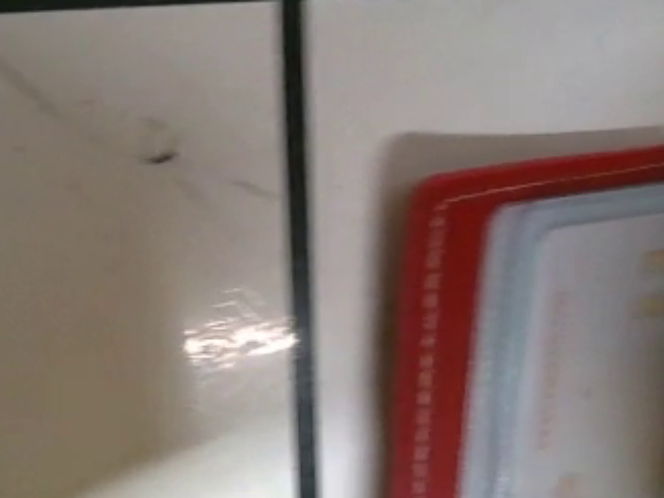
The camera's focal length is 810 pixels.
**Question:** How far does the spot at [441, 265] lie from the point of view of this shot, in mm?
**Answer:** Roughly 111 mm from the viewpoint.

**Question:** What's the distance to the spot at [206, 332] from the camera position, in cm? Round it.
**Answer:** It's 10 cm away.

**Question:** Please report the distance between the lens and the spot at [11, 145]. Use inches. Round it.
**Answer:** The spot at [11, 145] sits about 3 in away.

